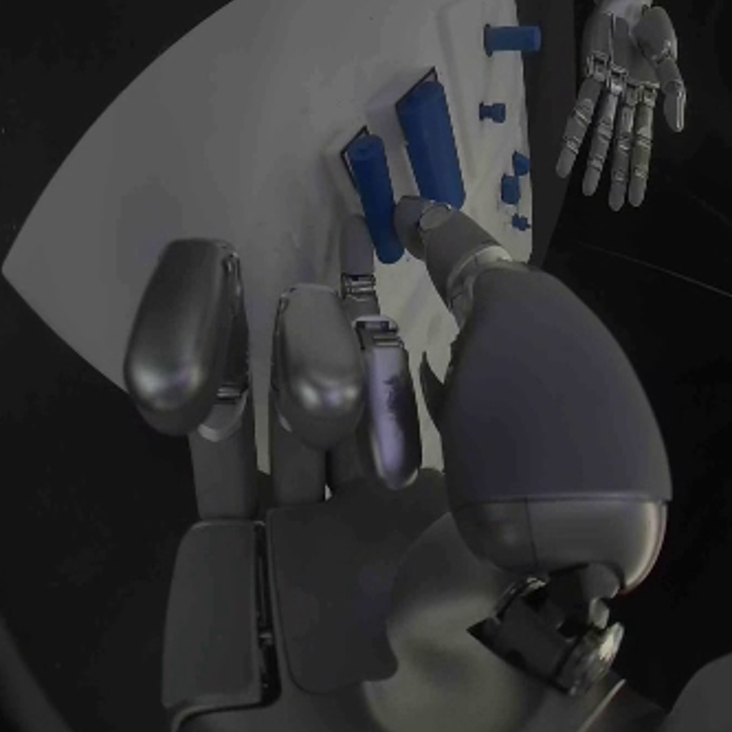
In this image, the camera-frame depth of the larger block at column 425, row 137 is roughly 0.130 metres.
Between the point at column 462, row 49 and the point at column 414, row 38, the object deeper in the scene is the point at column 462, row 49.
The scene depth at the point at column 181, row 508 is 0.142 metres.
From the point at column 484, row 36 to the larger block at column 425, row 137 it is 0.150 metres.
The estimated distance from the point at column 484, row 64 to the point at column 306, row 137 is 0.193 metres.
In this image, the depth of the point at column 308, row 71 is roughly 0.112 metres.
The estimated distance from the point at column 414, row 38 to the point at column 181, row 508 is 0.260 metres.
